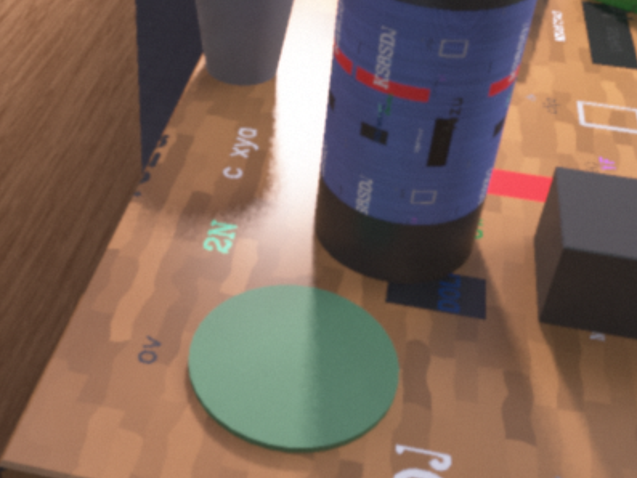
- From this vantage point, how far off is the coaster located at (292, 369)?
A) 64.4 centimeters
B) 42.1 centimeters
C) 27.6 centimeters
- B)
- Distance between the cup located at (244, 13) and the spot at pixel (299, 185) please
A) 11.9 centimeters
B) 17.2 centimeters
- A)
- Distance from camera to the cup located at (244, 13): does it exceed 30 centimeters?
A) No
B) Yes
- B)
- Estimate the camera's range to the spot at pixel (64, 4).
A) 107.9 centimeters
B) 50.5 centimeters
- A)
